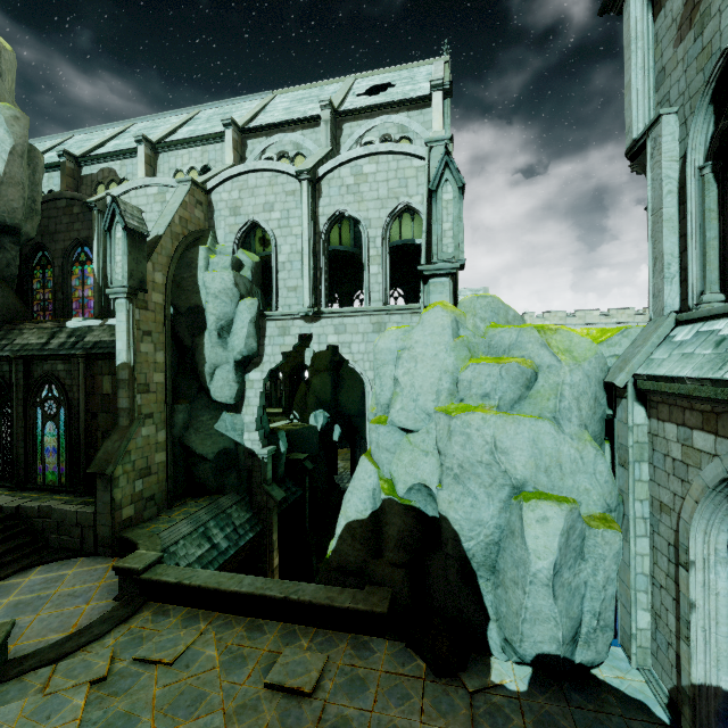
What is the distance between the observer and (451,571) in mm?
8766

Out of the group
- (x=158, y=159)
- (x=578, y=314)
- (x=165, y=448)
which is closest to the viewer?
(x=165, y=448)

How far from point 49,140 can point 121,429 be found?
32157mm

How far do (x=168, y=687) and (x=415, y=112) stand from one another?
2419 cm

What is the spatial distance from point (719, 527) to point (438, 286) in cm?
783

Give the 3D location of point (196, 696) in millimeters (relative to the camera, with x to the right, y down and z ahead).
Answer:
(-3380, 6702, 7332)

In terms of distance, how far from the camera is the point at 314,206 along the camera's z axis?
16766 mm

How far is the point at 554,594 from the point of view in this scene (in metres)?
6.80

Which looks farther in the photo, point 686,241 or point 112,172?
point 112,172

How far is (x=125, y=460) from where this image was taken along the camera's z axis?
13.4 m

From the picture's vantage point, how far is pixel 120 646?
8734mm

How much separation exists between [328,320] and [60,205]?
17117 mm

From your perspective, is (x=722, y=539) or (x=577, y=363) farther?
(x=577, y=363)

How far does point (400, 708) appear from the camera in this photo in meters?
7.09

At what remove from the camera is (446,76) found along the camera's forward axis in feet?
69.6

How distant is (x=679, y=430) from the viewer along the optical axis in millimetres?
6602

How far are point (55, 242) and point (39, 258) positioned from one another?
1669 mm

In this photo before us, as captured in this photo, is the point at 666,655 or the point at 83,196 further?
the point at 83,196

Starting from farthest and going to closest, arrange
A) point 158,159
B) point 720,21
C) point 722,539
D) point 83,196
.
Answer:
point 158,159, point 83,196, point 720,21, point 722,539

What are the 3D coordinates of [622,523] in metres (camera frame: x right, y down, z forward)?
(5.79, 3.57, 8.14)

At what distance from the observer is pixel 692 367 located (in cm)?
604

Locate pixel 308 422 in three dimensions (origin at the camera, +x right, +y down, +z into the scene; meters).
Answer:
(-4.59, 4.87, 30.28)

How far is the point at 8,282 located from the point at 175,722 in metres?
21.1
